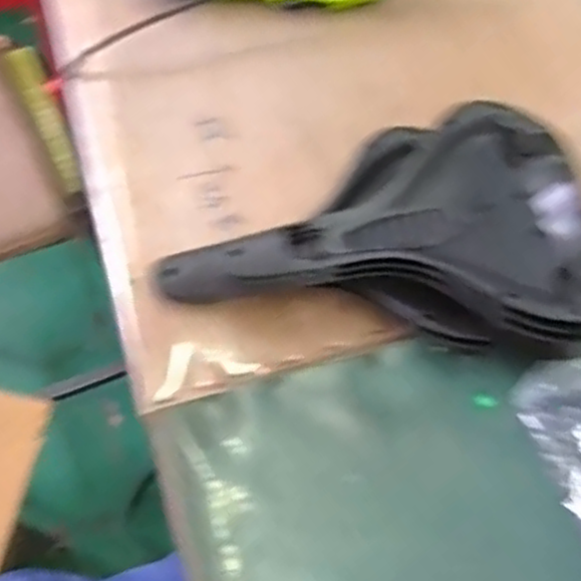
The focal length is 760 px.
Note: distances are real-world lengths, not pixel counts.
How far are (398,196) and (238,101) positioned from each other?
19.6 cm

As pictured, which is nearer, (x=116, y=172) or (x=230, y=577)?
(x=230, y=577)

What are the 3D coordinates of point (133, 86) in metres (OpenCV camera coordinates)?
(-0.132, -0.173, 0.652)

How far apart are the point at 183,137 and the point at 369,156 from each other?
155 mm

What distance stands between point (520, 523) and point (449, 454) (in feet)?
0.187

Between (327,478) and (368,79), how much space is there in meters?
0.350

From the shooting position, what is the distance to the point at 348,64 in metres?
0.660

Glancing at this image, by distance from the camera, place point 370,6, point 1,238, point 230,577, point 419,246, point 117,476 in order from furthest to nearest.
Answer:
1. point 117,476
2. point 1,238
3. point 370,6
4. point 419,246
5. point 230,577

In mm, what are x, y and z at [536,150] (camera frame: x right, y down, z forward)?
(170, -97, 519)

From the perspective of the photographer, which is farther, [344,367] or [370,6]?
[370,6]

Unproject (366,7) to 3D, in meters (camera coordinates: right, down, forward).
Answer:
(0.071, -0.258, 0.694)

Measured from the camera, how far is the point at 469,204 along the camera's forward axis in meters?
0.502

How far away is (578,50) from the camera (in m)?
0.664

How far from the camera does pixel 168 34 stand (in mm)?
658

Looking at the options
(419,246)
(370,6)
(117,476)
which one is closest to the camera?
(419,246)

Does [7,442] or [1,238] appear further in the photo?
[1,238]

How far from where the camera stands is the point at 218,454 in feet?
1.531

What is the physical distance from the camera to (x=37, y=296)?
1.333m

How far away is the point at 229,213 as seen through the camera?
22.71 inches

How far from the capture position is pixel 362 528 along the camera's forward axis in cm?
44.2

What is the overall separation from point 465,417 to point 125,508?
33.39 inches

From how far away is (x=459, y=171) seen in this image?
51.2cm

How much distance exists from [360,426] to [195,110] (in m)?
0.305
